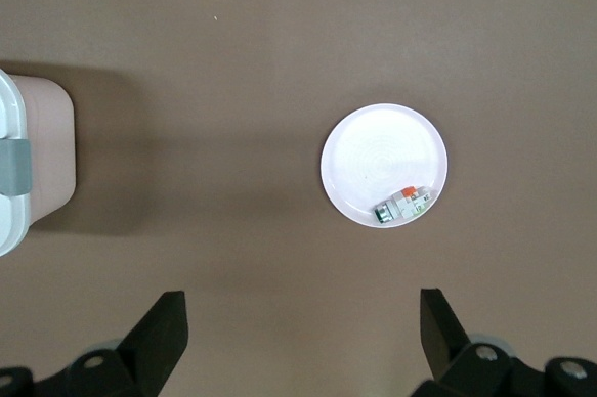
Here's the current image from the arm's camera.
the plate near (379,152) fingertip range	44cm.
